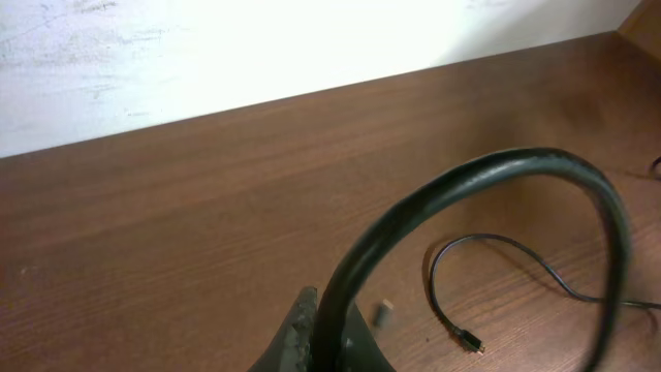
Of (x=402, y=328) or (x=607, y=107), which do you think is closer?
(x=402, y=328)

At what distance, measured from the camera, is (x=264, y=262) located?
0.388 m

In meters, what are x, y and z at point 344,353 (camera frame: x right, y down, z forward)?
(0.002, 0.031, 0.061)

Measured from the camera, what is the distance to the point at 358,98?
0.571 m

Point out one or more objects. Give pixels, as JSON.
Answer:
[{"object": "held cable", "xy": [485, 171]}]

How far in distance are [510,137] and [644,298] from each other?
28.1 centimetres

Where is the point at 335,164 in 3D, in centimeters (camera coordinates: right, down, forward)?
(0.5, -3.2, 48.3)

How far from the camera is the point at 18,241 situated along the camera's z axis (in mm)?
368

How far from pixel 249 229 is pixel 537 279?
0.364 m

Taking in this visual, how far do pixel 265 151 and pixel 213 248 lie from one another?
0.159m

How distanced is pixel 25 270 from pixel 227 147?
0.261 meters

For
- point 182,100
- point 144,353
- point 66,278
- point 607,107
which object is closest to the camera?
point 144,353

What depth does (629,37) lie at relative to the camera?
2.737ft

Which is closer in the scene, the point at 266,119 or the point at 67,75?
the point at 67,75

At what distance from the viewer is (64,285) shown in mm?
347

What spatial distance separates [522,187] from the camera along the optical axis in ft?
1.644

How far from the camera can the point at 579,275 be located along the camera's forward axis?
0.427 m

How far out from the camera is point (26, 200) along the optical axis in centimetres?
39.6
